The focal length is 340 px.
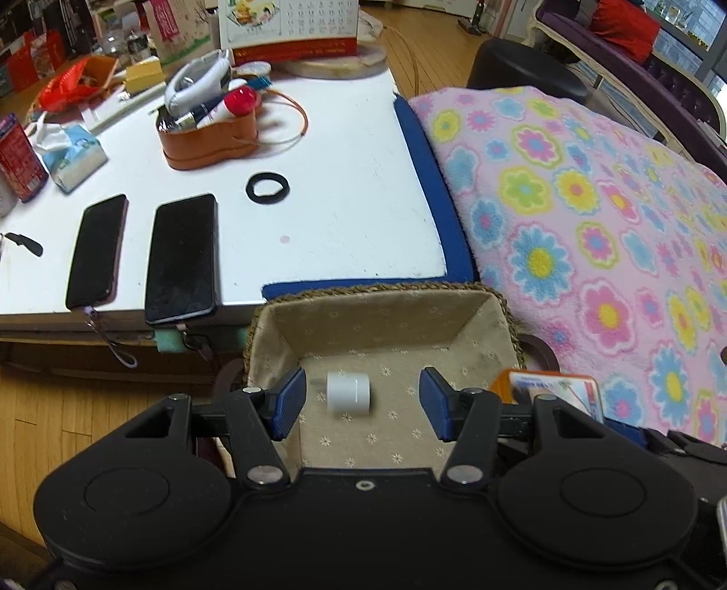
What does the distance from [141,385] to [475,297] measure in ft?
1.897

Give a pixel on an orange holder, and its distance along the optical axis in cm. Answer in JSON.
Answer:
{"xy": [211, 134], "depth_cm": 35.7}

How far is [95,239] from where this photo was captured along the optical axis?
311 millimetres

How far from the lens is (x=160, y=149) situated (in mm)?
403

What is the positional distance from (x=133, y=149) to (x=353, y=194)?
366mm

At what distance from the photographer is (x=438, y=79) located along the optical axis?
1179 millimetres

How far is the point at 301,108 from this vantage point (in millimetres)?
463

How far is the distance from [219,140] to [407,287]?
0.301 meters

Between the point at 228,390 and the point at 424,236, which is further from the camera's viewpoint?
the point at 424,236

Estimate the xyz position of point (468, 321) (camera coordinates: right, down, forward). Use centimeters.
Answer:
(10.3, 2.5, 33.7)

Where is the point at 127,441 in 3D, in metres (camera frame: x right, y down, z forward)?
(-0.057, 0.035, 0.061)

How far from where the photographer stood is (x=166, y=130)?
342 millimetres

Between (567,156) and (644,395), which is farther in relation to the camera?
(567,156)

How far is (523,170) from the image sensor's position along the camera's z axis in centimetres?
33.9

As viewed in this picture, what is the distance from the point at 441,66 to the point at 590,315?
1479 mm

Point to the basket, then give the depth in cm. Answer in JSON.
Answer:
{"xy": [505, 327], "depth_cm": 29.2}

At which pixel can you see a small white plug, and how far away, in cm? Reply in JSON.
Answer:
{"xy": [349, 391], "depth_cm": 31.6}

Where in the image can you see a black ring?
[267, 189]

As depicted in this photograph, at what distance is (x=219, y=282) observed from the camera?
31.8 centimetres

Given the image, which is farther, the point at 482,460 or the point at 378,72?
the point at 378,72

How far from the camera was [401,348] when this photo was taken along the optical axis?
359mm
